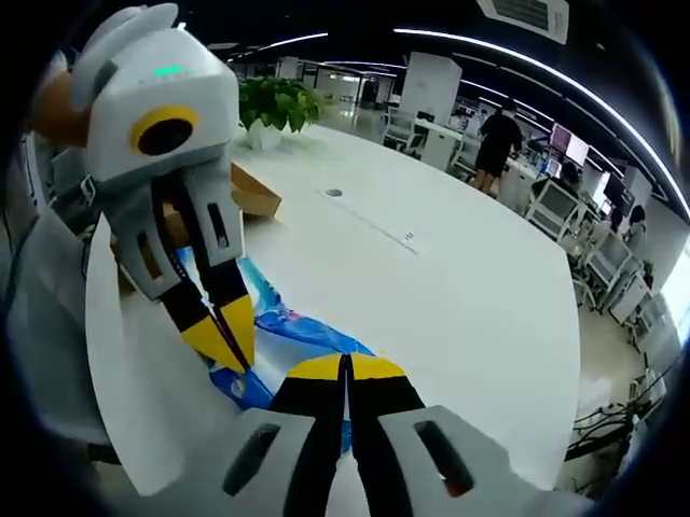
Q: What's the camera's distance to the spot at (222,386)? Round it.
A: 5 in from the camera.
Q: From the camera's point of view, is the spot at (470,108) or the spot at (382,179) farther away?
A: It's the spot at (470,108).
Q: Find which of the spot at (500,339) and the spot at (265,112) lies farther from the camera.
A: Looks like the spot at (265,112).
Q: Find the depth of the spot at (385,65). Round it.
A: Looks like 175 in.
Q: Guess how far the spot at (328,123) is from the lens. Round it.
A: I'd say 190 in.
